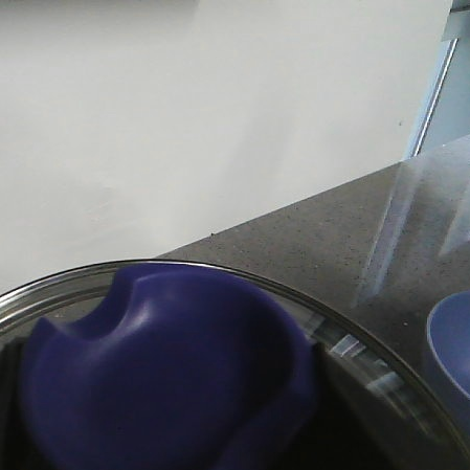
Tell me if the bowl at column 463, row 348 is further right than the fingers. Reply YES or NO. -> YES
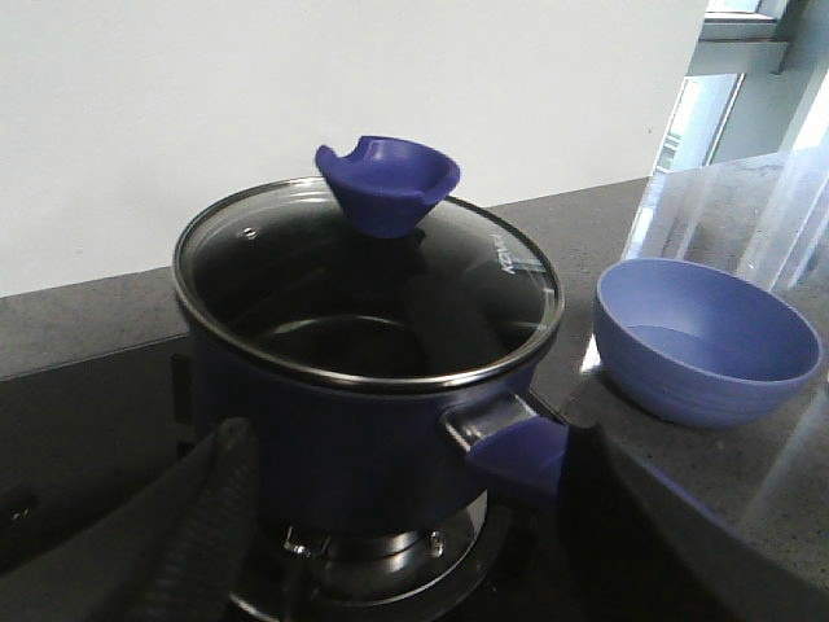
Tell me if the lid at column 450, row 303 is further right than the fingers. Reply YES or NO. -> YES
